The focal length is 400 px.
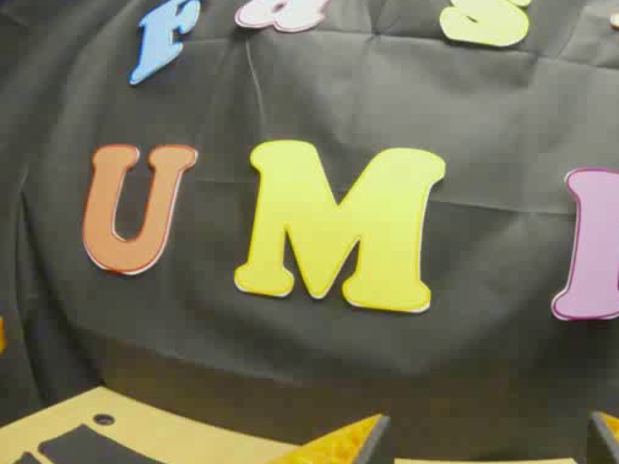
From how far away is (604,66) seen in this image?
2.145 ft

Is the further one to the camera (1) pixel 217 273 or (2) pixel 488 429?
(1) pixel 217 273

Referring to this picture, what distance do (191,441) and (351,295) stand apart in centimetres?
51.4

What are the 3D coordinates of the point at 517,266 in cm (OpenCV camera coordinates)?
(34.5, 6.5, 58.8)

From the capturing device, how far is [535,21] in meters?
0.742

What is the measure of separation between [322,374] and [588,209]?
0.596m

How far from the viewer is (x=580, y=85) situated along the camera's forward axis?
25.51 inches

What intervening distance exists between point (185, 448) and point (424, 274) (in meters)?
0.645

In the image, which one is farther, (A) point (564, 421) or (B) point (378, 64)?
(B) point (378, 64)

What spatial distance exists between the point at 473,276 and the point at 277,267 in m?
0.352

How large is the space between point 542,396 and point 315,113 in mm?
749

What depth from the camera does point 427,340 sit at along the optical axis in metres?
0.626

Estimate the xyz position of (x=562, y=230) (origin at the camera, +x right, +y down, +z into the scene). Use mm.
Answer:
(434, -8, 584)

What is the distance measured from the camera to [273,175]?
29.64 inches

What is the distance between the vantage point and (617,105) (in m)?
0.614

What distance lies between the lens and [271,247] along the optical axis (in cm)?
73.4

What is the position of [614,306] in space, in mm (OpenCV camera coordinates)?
(523, 150, 526)

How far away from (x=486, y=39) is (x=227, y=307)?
84.8 cm

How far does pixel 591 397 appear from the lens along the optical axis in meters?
0.528

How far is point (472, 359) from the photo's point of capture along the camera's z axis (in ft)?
1.950
